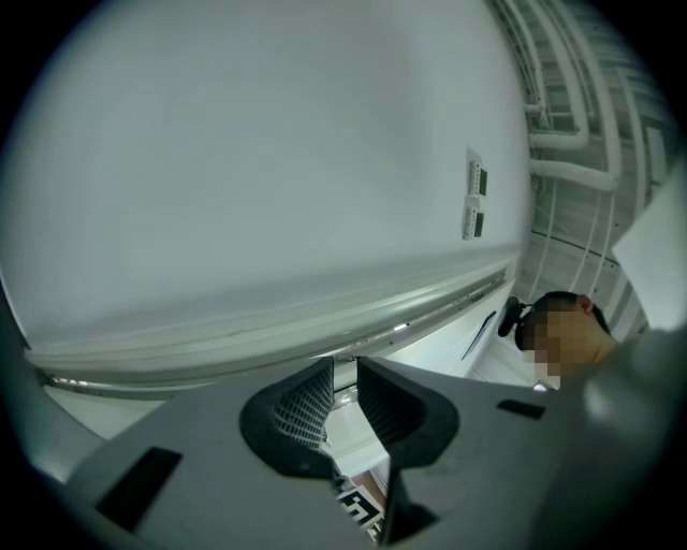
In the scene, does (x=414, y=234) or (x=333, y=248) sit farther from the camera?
(x=414, y=234)

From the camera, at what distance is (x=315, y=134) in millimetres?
164

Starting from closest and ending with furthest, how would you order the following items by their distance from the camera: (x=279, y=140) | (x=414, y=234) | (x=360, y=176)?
(x=279, y=140)
(x=360, y=176)
(x=414, y=234)

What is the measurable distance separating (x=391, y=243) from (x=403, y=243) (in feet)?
0.088

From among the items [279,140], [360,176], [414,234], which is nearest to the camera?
[279,140]

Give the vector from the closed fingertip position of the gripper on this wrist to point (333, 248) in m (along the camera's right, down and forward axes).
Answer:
(-0.030, -0.095, 0.121)

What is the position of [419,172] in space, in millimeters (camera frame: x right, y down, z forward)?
(126, -187, 245)

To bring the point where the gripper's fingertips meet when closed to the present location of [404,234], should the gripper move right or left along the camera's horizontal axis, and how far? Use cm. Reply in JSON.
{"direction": "right", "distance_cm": 9.1}

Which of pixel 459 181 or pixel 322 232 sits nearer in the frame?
pixel 322 232

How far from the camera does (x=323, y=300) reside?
0.246 meters

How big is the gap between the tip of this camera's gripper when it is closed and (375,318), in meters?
0.191

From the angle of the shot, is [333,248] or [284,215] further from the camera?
[333,248]

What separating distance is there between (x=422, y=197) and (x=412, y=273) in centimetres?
14.7

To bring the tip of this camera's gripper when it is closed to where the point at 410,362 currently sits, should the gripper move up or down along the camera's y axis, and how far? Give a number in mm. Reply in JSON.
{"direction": "down", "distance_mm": 183}

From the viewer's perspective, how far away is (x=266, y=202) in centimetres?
17.5

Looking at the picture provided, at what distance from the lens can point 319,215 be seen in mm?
207

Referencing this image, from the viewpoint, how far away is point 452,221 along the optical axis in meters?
0.319

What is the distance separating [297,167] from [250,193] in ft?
0.218

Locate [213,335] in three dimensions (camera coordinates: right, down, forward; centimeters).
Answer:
(-19.9, 8.6, 19.0)

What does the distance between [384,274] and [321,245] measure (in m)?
0.124

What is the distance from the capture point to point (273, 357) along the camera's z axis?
9.41 inches

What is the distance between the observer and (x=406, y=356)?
37.7cm

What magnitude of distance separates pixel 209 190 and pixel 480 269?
640 millimetres

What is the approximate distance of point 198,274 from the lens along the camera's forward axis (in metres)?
0.164

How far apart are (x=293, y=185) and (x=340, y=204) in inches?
2.68

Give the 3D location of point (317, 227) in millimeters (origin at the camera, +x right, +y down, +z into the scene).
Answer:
(-42, -68, 211)

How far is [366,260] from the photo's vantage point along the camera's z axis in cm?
25.9
